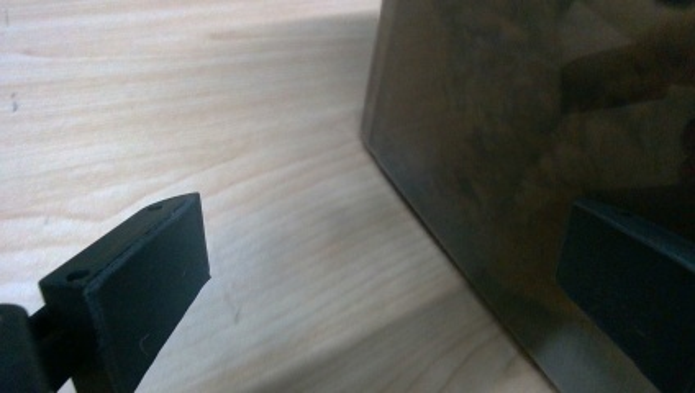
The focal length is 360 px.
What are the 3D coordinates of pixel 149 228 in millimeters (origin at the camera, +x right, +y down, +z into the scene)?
(-39, 6, 70)

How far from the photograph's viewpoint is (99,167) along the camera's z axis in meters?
0.150

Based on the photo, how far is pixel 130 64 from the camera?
185 millimetres

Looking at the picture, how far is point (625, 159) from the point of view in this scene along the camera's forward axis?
73 millimetres

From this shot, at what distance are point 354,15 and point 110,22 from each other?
0.153 m

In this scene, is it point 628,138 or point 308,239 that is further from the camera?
point 308,239

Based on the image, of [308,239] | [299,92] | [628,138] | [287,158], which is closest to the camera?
[628,138]

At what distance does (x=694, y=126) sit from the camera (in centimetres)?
6.2

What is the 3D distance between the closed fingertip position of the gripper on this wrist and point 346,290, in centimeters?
4.3

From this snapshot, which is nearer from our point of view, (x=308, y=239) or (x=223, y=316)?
(x=223, y=316)

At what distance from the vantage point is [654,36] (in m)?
0.063

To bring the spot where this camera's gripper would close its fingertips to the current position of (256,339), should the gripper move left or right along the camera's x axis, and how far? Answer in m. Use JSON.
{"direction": "left", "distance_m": 0.042}

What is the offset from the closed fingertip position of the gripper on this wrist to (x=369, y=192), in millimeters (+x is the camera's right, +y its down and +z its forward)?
(1, -8, 56)

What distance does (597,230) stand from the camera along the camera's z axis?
2.94 inches

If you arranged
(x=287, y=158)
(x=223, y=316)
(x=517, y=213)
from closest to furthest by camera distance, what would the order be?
1. (x=517, y=213)
2. (x=223, y=316)
3. (x=287, y=158)

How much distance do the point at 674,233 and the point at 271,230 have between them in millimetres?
125

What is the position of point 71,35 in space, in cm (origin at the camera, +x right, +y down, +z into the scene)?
(-14.7, -8.6, 18.9)

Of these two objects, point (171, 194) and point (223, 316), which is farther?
point (171, 194)

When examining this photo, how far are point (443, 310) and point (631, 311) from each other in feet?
0.260

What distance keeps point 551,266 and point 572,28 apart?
0.196 feet

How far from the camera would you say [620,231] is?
70 millimetres

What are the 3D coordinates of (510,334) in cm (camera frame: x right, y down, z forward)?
(6.6, 5.6, 14.2)

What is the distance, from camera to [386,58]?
140mm

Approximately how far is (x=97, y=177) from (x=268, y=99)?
88 millimetres

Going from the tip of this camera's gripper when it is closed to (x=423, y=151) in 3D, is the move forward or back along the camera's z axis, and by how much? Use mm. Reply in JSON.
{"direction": "forward", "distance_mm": 27}

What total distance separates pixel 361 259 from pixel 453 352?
5.0 centimetres

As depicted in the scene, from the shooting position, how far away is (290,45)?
0.220m
